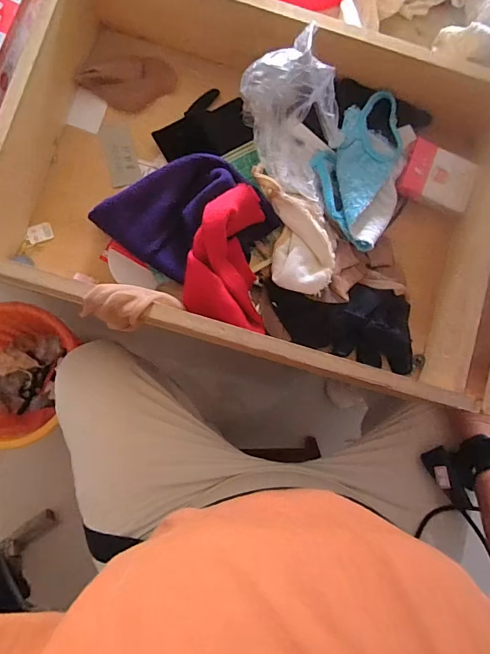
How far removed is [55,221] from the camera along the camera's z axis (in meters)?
0.48

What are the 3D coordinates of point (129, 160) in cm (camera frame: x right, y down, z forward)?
(-14.3, -20.6, 49.6)

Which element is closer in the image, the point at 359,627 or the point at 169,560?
the point at 359,627

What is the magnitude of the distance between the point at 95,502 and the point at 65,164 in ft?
1.32

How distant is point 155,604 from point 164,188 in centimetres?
35.9

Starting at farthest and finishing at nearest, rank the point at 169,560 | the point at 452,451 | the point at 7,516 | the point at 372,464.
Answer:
the point at 7,516
the point at 372,464
the point at 452,451
the point at 169,560

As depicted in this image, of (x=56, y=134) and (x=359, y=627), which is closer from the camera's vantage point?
(x=359, y=627)

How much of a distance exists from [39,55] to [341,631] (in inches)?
21.69

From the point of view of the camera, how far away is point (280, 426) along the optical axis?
1.29m

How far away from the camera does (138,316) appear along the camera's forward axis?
0.38 meters

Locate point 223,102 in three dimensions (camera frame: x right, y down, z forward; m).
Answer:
(-0.027, -0.281, 0.503)

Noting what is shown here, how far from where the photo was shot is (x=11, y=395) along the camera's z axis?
2.682 feet

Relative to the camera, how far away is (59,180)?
481 millimetres

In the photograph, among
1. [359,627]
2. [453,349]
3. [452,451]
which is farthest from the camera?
[452,451]

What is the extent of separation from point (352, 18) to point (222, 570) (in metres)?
0.66

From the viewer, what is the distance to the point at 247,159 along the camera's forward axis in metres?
0.47

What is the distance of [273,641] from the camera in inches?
8.58

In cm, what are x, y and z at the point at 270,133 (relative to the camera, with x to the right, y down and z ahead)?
(2.8, -21.8, 45.4)

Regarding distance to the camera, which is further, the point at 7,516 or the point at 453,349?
the point at 7,516

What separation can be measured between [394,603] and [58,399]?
422 mm

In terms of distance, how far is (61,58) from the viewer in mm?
449

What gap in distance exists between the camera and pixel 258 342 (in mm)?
385

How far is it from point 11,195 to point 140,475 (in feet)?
1.11
